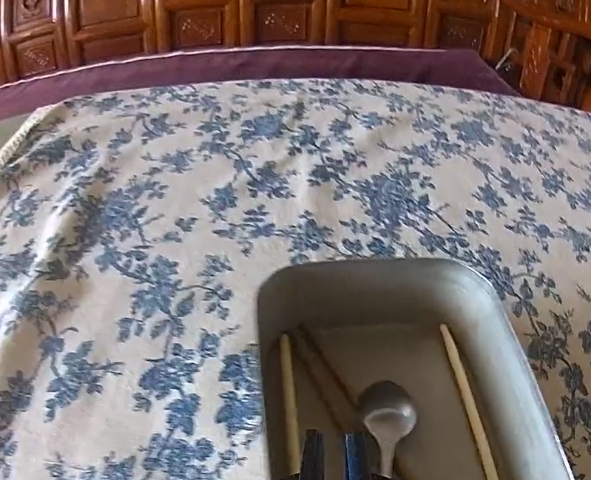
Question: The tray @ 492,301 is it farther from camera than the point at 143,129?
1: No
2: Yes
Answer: 1

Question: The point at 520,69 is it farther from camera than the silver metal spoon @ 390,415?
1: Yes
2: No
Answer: 1

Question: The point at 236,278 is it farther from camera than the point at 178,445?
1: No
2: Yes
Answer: 2

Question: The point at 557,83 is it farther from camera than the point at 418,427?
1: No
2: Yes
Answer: 2

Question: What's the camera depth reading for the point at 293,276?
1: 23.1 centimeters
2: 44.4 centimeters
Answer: 1

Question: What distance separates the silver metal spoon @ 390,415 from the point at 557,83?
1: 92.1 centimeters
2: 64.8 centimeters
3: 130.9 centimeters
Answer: 1

